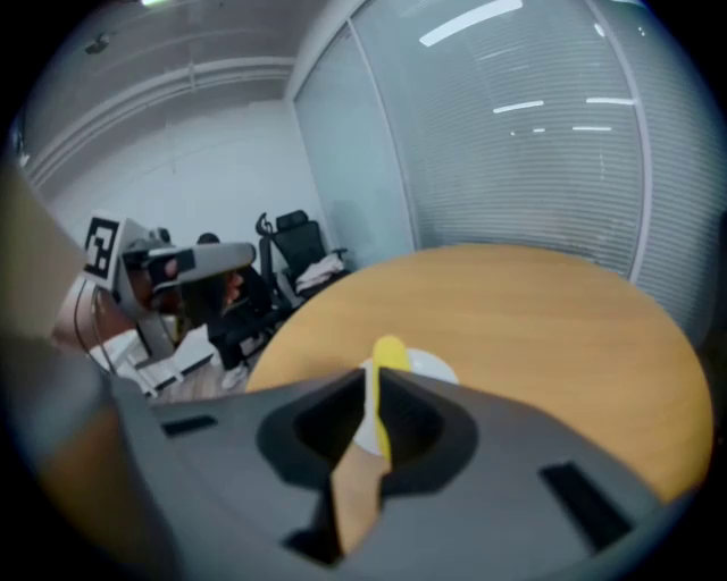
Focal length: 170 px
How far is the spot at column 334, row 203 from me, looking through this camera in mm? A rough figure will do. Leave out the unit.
1511
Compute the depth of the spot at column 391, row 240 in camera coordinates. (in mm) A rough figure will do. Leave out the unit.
1166
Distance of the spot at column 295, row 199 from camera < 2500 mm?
Yep
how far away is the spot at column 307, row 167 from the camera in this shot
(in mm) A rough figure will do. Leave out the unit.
1623
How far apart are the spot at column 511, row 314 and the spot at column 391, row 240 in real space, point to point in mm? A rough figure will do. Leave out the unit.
982
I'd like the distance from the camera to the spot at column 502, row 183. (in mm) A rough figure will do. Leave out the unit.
501
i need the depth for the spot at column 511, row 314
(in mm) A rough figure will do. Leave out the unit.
266
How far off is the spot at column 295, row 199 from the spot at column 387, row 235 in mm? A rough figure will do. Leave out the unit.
1191
